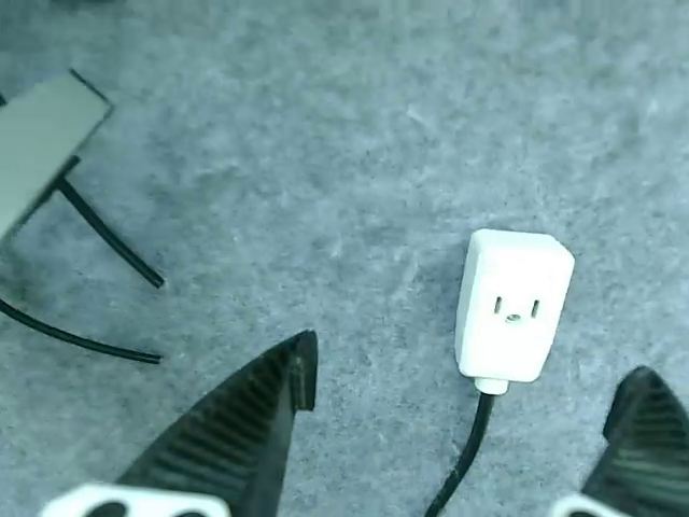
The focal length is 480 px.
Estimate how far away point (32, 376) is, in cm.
19.7
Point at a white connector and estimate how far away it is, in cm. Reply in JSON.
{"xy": [518, 274], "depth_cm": 15.0}
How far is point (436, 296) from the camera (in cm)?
17.9
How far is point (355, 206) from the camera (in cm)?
16.8
